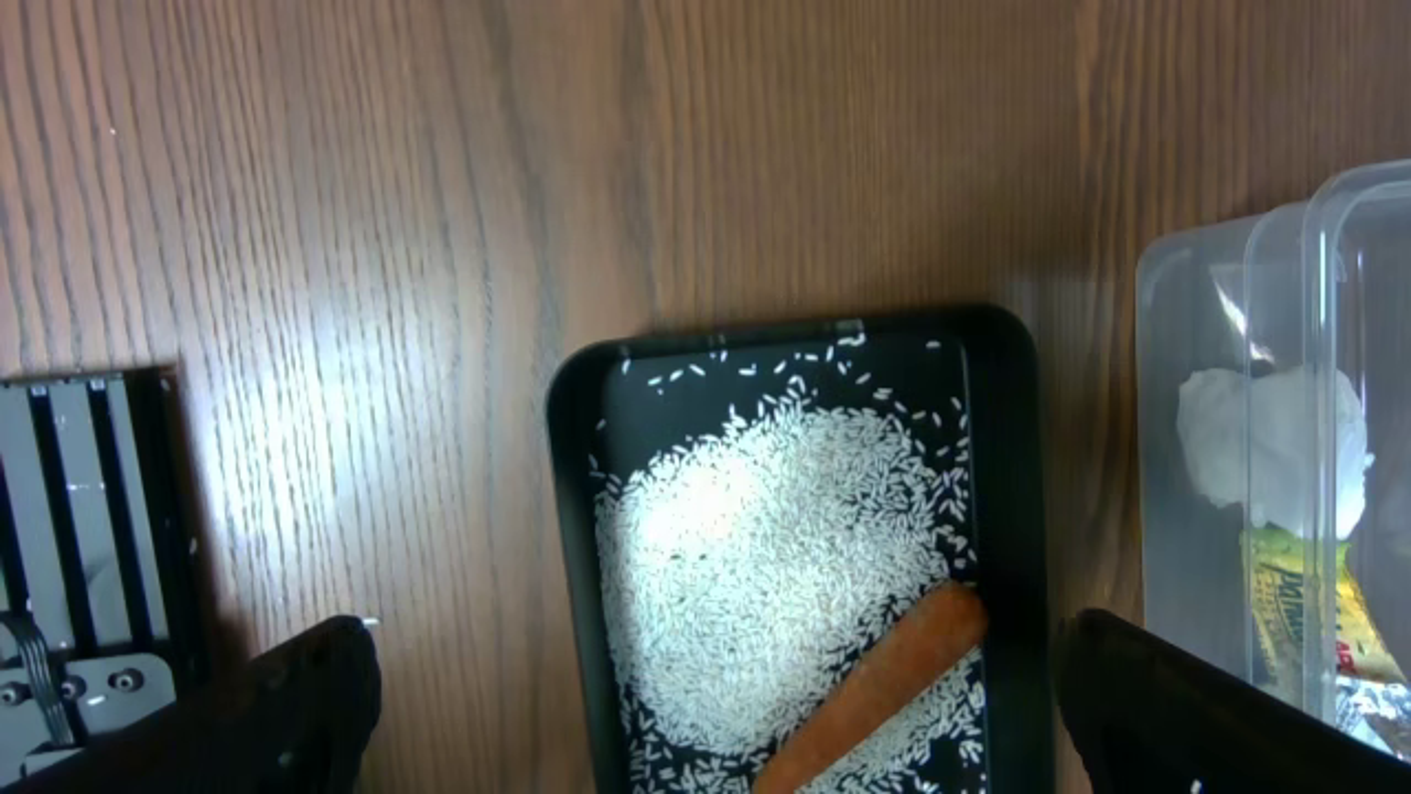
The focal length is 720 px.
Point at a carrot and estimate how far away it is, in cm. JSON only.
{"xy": [938, 629], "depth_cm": 30.0}
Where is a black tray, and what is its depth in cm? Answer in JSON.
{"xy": [982, 362], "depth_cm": 30.4}
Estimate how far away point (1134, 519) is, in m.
0.331
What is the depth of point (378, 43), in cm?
27.4
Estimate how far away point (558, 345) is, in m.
0.295
